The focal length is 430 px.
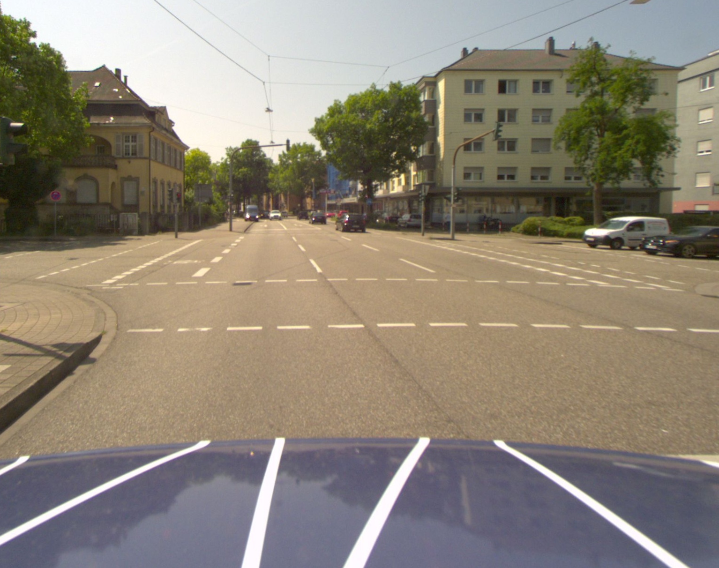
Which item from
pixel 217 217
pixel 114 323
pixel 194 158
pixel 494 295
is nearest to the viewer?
pixel 114 323

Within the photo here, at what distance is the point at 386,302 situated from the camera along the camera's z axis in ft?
27.5

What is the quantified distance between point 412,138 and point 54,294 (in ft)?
124

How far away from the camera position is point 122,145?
3125 centimetres

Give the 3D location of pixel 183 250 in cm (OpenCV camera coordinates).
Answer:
(-825, -152, 1861)

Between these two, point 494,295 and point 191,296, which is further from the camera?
point 494,295

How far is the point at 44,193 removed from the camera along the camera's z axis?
78.9ft

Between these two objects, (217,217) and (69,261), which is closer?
(69,261)

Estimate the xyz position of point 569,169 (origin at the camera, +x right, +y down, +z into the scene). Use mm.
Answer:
(19886, -11423, 45229)

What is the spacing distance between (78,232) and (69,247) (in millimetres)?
5795

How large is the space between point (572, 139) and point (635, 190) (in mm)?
9684

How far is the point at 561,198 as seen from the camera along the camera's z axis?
153ft

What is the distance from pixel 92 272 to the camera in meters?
11.7

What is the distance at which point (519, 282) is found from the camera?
1188cm

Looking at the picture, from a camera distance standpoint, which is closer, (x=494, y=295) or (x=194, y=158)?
(x=494, y=295)

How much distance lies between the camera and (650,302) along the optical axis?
10.1 meters

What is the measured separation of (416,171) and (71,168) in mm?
36781

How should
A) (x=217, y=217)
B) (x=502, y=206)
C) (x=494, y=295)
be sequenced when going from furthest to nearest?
(x=217, y=217) → (x=502, y=206) → (x=494, y=295)

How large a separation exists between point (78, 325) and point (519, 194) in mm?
44083

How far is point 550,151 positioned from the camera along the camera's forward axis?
4463 cm

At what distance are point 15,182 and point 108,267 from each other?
54.1ft

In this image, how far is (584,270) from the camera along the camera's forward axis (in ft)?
49.9

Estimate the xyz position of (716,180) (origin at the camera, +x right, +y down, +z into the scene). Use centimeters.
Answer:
(3856, -1206, 5451)
